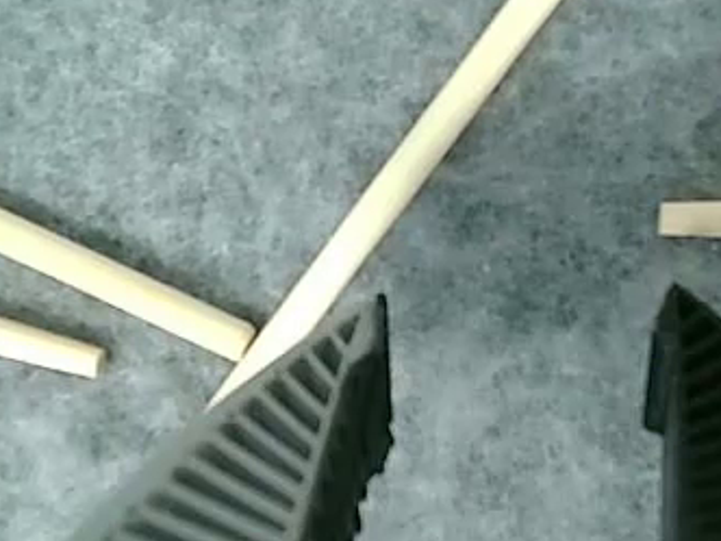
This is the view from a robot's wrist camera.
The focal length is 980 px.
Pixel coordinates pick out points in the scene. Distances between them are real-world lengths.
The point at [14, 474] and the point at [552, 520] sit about 8.2 cm from each other.
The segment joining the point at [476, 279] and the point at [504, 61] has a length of 3.1 cm.
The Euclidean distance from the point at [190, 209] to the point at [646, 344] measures 6.9 cm.
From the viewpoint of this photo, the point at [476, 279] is 14.0 cm away.
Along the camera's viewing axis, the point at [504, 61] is 13.0 cm out.
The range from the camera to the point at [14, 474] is 16.0 cm.
